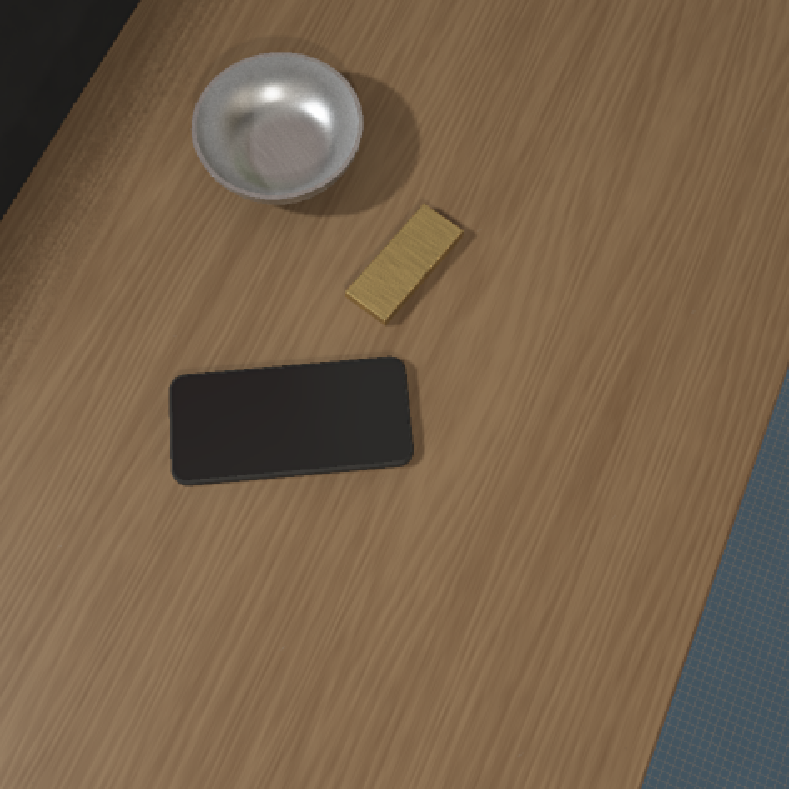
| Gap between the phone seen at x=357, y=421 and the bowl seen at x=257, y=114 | 10.9 centimeters |
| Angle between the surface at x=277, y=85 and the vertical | 41° |
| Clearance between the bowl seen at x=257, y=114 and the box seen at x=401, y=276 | 5.2 centimeters |
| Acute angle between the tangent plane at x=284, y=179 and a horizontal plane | 1° |
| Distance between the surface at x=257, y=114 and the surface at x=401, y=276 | 16.4 centimeters |
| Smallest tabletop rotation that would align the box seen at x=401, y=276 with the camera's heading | 42° |
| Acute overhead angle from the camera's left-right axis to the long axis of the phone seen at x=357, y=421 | 5° |
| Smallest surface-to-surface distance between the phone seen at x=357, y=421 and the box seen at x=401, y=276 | 2.4 centimeters |
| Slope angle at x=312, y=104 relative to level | 38° |
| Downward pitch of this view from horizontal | 70° |
